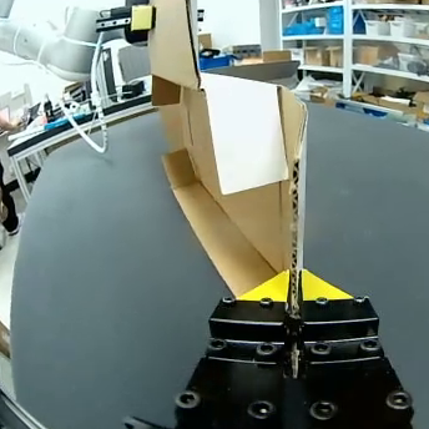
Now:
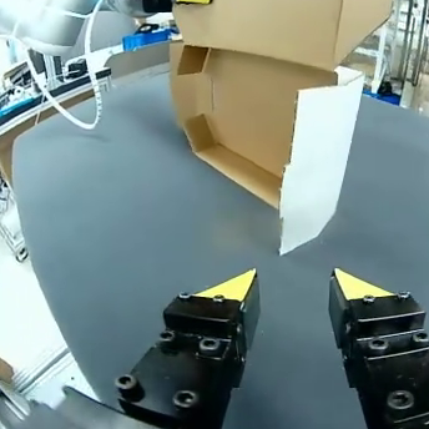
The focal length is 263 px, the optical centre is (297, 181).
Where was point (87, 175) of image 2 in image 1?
[81, 198]
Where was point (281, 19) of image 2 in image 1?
[168, 36]
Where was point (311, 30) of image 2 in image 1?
[177, 43]
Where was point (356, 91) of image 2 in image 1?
[252, 120]
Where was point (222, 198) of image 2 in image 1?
[169, 244]
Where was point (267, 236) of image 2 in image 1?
[185, 298]
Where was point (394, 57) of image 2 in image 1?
out of view
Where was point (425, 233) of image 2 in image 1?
[406, 334]
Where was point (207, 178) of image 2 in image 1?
[169, 219]
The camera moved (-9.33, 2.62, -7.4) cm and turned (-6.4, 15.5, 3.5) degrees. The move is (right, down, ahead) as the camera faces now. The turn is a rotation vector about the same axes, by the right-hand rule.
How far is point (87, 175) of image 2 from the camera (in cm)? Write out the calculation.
In image 1: (81, 198)
Lens distortion: too large to triangulate
Depth ~ 26.3 cm
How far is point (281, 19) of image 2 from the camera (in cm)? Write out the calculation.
In image 1: (168, 36)
Lens distortion: too large to triangulate
Depth ~ 15.9 cm
